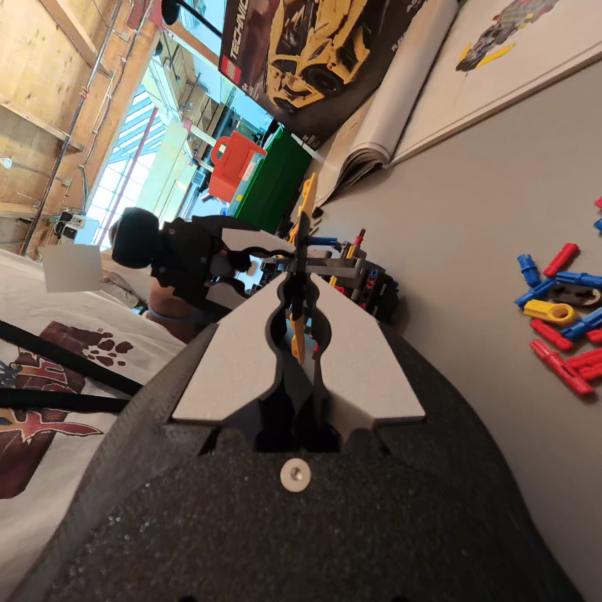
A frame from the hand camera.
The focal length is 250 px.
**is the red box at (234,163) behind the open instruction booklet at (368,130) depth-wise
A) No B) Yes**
B)

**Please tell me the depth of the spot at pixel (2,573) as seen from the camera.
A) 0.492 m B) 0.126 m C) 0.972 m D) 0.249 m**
B)

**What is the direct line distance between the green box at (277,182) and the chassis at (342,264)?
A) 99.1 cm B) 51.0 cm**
B)

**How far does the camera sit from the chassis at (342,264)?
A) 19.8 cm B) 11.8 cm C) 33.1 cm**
A)

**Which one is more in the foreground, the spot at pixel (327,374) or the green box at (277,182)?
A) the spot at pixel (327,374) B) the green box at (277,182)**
A)

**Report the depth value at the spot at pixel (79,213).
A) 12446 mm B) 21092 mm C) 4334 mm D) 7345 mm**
C)

